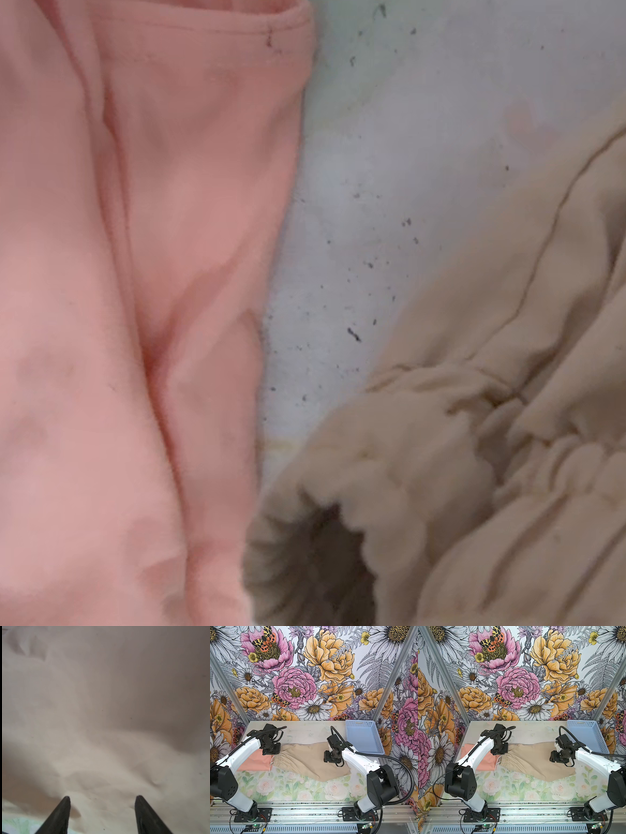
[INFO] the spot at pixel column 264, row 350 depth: 9 inches
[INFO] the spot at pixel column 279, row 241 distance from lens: 8 inches
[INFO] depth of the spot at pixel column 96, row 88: 7 inches
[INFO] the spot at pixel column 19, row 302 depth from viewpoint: 8 inches
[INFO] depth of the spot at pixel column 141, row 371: 8 inches
